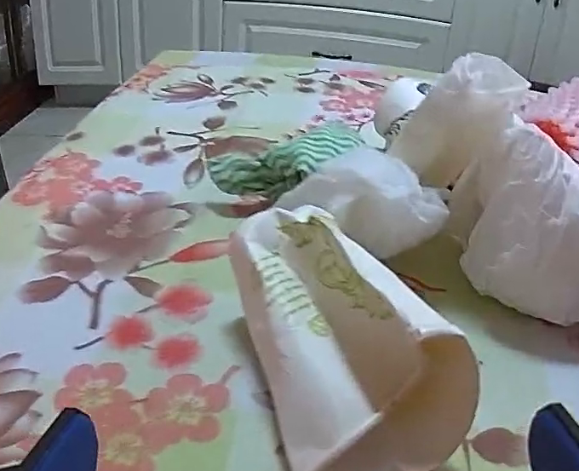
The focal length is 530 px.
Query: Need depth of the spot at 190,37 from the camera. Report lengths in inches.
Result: Estimated at 66.3 inches.
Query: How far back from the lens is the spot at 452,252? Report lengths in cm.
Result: 24.3 centimetres.
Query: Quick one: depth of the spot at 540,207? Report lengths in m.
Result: It's roughly 0.181 metres from the lens.
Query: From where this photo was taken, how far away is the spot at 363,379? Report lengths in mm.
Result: Somewhere near 149 millimetres.
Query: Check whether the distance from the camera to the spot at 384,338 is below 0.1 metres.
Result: Nope
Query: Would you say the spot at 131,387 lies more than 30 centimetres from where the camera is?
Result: Nope
